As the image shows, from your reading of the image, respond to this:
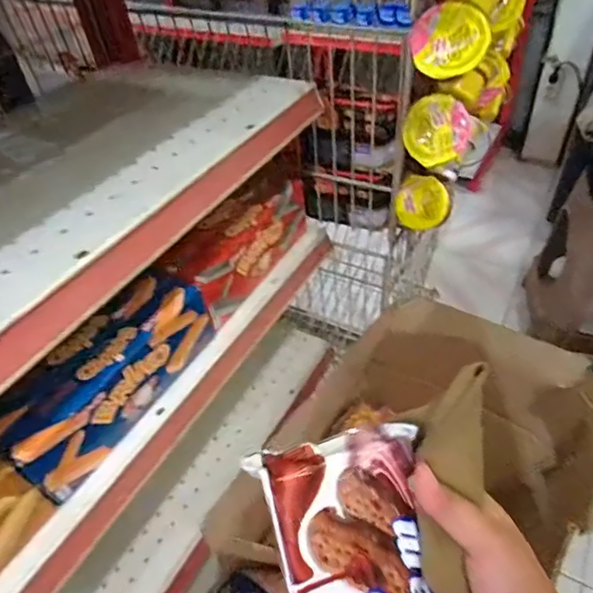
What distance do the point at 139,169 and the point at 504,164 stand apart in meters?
1.654

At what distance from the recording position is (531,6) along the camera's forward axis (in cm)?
174.7

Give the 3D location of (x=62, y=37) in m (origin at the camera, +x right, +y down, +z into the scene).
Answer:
(-0.347, -0.385, 0.732)

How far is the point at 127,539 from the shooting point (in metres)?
0.623

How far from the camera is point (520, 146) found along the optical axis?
6.727 feet

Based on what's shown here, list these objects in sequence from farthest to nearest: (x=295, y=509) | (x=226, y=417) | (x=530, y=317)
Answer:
(x=530, y=317) > (x=226, y=417) > (x=295, y=509)

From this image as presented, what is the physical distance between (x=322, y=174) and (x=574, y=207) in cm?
79.6

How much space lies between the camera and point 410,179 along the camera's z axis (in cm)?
59.4

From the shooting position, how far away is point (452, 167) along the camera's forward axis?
621mm

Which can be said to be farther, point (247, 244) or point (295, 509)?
point (247, 244)

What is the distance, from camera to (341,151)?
628mm

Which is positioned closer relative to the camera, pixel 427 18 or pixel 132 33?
pixel 427 18

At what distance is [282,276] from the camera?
62.0 centimetres

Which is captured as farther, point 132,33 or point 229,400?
point 229,400

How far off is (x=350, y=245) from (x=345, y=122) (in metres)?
0.193

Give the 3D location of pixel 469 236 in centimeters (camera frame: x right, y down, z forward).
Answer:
(61.1, -21.0, 165.7)

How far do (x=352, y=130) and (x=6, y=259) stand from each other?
0.411m

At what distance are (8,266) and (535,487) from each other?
82.3 centimetres

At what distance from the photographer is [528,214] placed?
163.6 centimetres

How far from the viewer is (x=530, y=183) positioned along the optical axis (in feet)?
5.672

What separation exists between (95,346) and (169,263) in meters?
0.112

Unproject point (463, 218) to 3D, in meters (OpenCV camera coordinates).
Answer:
(0.595, -0.276, 1.674)

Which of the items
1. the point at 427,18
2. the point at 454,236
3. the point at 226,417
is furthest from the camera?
the point at 454,236
